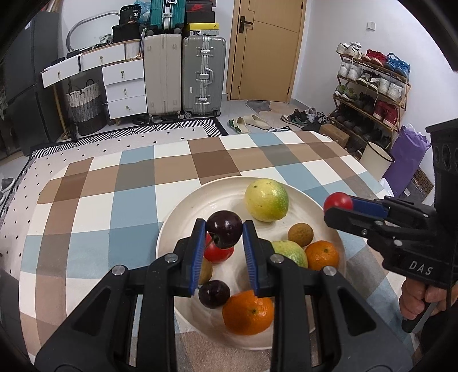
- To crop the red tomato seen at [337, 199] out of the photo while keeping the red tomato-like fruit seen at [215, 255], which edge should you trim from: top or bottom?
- Top
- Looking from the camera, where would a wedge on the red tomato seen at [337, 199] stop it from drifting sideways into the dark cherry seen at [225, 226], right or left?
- Left
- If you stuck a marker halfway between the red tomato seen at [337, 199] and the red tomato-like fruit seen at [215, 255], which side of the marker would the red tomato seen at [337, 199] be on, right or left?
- Right
